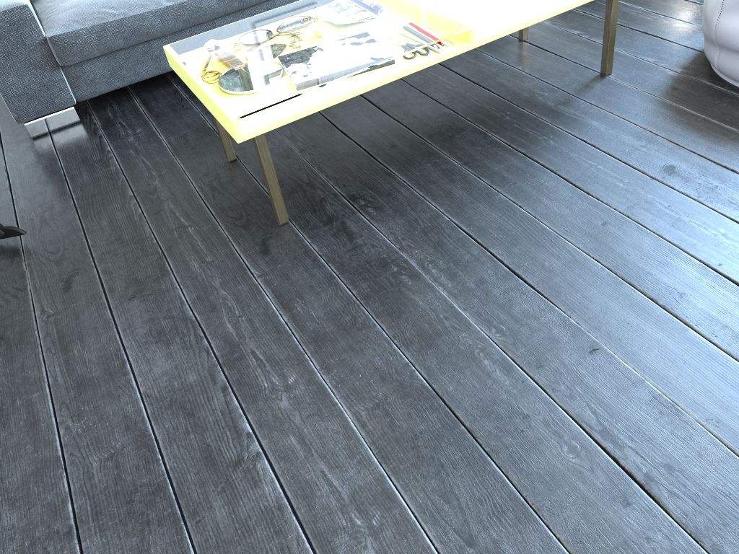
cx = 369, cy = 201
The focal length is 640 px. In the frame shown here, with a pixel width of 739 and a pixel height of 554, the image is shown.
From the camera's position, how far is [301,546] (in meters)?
1.08

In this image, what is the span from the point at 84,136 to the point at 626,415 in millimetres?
2067

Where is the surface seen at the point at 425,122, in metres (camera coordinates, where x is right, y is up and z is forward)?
(0.19, 0.26, 2.11)

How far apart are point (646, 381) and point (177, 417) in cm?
95

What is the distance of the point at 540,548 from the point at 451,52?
3.87 ft

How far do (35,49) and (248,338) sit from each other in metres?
1.50

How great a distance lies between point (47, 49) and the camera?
2299 mm

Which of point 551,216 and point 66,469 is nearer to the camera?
point 66,469

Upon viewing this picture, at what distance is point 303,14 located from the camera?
36.9ft

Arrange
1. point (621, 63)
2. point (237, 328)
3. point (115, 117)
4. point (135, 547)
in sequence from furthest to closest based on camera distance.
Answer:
point (115, 117), point (621, 63), point (237, 328), point (135, 547)

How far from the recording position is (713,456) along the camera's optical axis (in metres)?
1.10

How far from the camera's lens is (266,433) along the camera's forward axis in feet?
4.12

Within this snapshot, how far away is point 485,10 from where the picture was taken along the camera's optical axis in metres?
10.5

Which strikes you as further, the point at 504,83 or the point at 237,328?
the point at 504,83

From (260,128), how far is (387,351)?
23.7 inches

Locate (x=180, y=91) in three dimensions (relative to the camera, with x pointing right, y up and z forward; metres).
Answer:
(-0.77, 0.45, 2.59)

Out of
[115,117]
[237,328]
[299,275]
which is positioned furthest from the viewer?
[115,117]

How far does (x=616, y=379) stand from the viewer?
1.24 m

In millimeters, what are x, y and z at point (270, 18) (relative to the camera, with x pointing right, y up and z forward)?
(-1819, 3378, 11733)

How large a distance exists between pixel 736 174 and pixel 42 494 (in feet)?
5.85

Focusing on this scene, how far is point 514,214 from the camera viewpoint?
1682 millimetres

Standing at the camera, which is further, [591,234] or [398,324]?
[591,234]

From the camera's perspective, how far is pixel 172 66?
74.7 inches
